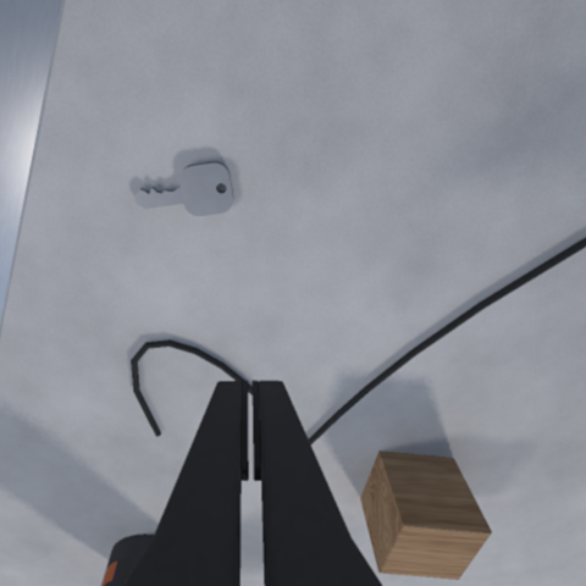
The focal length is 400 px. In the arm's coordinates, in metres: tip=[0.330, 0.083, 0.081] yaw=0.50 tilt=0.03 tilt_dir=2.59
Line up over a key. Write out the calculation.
Key: at (194, 191)
Where the gripper would land: (251, 253)
Offset right in the picture ~ -0.022 m
Offset up in the picture ~ 0.028 m
Picture right, in the arm's axes = (cos(yaw), sin(yaw)) = (cos(0.50), sin(0.50)) = (0.878, 0.479)
Picture up, in the arm's axes = (-sin(yaw), cos(yaw)) = (-0.479, 0.878)
Move = offset right * picture right + offset up * picture up = -0.022 * (0.878, 0.479) + 0.028 * (-0.479, 0.878) = (-0.033, 0.014) m
Target = tip + move = (0.330, 0.083) + (-0.033, 0.014) = (0.297, 0.097) m
Distance to move = sqrt((-0.033)**2 + 0.014**2) = 0.036 m
Lined up before moving (within 0.02 m)? 0.036 >= 0.02, so no
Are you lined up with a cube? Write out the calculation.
Cube: at (421, 517)
Where the gripper would land: (251, 253)
Offset right in the picture ~ 0.082 m
Offset up in the picture ~ -0.125 m
Picture right, in the arm's axes = (cos(yaw), sin(yaw)) = (cos(0.50), sin(0.50)) = (0.878, 0.479)
Picture up, in the arm's axes = (-sin(yaw), cos(yaw)) = (-0.479, 0.878)
Move = offset right * picture right + offset up * picture up = 0.082 * (0.878, 0.479) + (-0.125) * (-0.479, 0.878) = (0.132, -0.070) m
Target = tip + move = (0.330, 0.083) + (0.132, -0.070) = (0.462, 0.013) m
Distance to move = sqrt(0.132**2 + (-0.070)**2) = 0.149 m
Lined up (within 0.02 m)? 0.149 >= 0.02, so no
